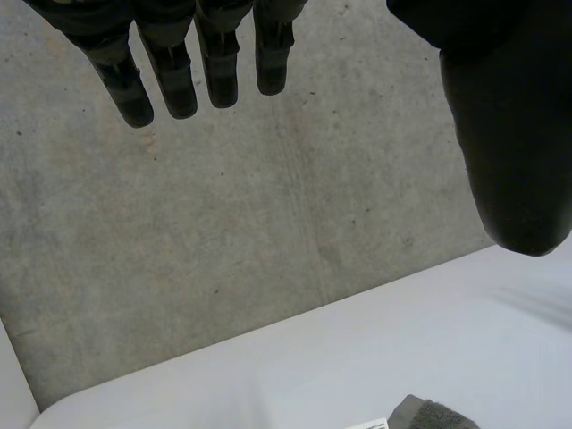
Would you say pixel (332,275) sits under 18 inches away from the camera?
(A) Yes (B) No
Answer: (B)
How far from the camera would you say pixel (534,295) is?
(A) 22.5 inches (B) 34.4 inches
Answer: (A)
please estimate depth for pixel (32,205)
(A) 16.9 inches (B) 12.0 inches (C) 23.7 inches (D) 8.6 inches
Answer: (C)
